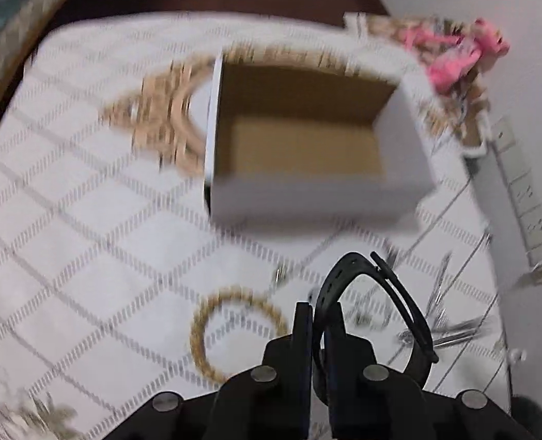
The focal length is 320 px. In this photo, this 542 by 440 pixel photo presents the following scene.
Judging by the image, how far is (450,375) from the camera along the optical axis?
0.242 metres

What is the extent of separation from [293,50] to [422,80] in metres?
0.195

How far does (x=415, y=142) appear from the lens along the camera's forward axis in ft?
0.839

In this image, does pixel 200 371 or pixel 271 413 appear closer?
pixel 271 413

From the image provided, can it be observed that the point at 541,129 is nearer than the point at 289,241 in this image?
No

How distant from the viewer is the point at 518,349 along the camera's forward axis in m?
0.562

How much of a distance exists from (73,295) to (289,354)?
21.2cm

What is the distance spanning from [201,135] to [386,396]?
0.909 ft

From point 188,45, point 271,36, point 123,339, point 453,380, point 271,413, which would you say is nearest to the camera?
point 271,413

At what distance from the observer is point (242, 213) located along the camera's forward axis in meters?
0.257

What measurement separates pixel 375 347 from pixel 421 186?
0.141 meters

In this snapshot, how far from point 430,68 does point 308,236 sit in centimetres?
76.5

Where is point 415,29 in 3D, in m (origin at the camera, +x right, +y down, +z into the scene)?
(0.421, -0.597, 0.771)

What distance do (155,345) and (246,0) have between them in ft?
4.387

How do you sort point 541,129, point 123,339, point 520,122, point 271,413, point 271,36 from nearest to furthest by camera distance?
point 271,413
point 123,339
point 271,36
point 541,129
point 520,122

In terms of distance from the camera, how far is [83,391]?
0.192 m

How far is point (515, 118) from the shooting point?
1.975 feet

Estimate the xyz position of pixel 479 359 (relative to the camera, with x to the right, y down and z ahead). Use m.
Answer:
(0.211, 0.145, 0.251)

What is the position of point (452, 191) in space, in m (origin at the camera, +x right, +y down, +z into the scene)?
(0.208, -0.034, 0.323)

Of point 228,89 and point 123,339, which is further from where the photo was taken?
point 228,89

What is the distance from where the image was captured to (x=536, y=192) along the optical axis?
562 millimetres

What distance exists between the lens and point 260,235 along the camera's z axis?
0.266m

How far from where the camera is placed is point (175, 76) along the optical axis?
316 mm
